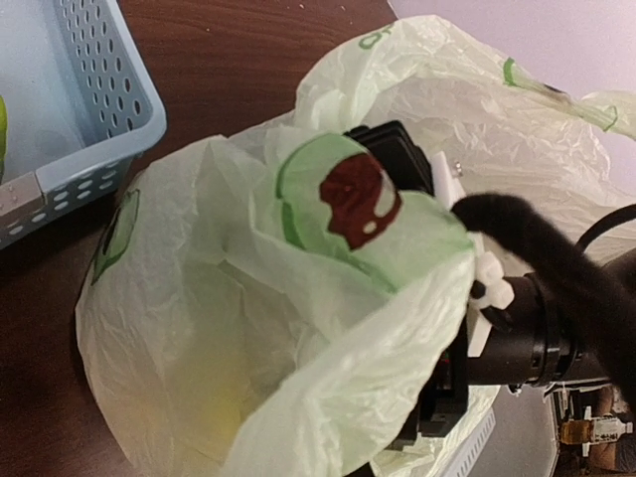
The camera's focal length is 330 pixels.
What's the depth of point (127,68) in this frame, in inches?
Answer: About 5.0 inches
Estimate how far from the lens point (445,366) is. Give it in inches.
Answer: About 4.7 inches
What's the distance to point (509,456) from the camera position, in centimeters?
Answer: About 44.2 centimeters
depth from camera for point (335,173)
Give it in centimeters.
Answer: About 8.2 centimeters
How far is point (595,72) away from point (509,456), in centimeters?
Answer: About 70.8 centimeters
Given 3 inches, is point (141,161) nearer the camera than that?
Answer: No
